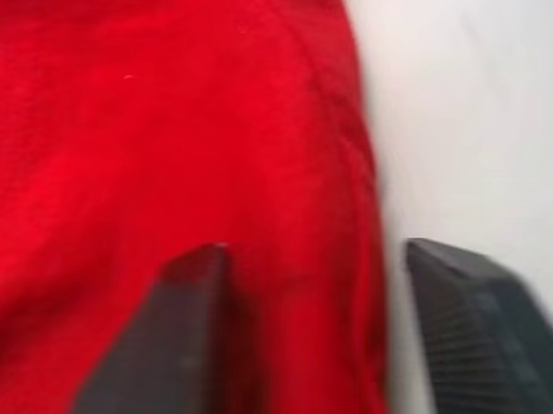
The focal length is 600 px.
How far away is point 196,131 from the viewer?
0.370ft

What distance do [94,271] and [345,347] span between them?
0.04 m

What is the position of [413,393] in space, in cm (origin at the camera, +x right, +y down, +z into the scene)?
(2.1, 2.8, 9.0)

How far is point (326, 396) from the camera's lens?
8.1cm

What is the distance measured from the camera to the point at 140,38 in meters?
0.13

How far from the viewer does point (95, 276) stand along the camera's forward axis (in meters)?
0.10

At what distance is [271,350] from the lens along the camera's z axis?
86 millimetres

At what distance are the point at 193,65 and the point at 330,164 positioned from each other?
1.59 inches

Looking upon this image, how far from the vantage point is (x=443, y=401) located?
8.0 cm

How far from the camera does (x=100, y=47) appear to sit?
126mm

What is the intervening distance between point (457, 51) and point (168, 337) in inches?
3.80

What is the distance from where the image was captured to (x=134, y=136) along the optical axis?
0.377 feet

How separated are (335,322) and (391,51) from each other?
75mm

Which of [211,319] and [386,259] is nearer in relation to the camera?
[211,319]

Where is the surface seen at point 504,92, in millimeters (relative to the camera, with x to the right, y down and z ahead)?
(47, -24, 125)

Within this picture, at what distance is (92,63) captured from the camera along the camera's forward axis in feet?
0.41

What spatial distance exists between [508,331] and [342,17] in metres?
0.09

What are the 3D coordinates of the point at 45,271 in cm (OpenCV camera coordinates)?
(-3.9, 1.1, 9.9)

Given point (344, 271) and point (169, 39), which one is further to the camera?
point (169, 39)

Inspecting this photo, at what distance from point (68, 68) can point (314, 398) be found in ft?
0.28

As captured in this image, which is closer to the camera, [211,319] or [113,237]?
[211,319]
